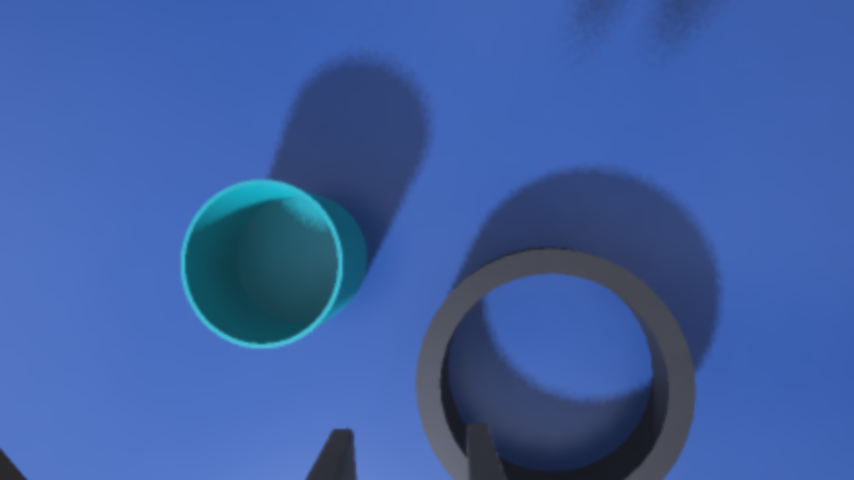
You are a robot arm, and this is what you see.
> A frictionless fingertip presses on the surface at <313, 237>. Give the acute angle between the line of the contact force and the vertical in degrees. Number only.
0
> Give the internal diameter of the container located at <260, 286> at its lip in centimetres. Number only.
5.2
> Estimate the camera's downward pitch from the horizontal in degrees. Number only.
81
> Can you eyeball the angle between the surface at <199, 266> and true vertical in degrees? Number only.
3
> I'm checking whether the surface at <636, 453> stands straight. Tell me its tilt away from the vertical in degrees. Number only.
1
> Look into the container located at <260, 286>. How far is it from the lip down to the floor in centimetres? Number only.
3.2
